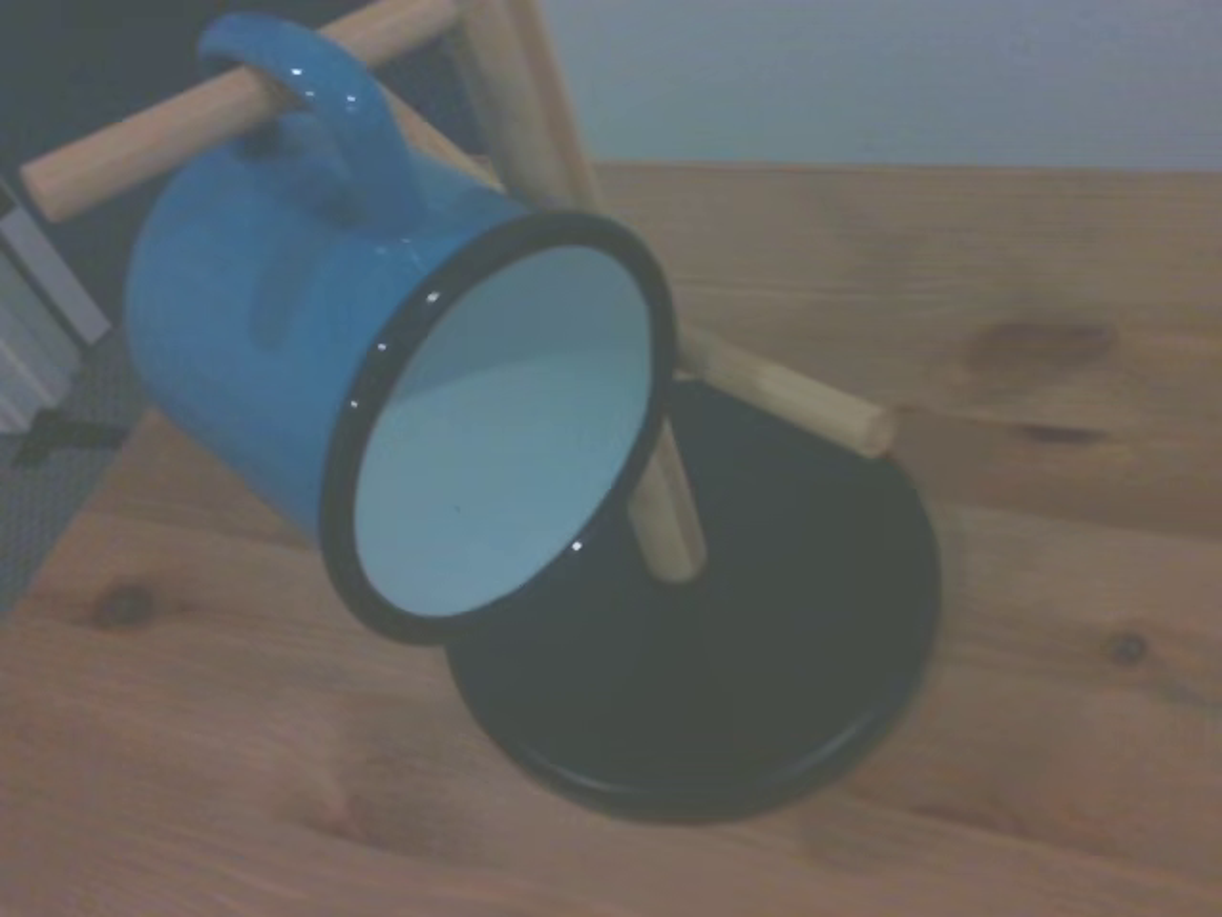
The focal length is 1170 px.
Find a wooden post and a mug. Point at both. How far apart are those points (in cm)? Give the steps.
Wooden post: at (503, 48), depth ≈ 22.5 cm
Mug: at (464, 419), depth ≈ 23.7 cm
Gap in the image plane ≈ 7.1 cm
Depth gap = 23.7 - 22.5 = 1.2 cm
Straight-line distance = √(gap in the image plane² + depth gap²) = √(7.1² + 1.2²) = 7.2 cm
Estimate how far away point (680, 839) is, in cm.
32.8
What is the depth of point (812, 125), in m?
0.638
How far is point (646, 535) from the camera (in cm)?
34.9
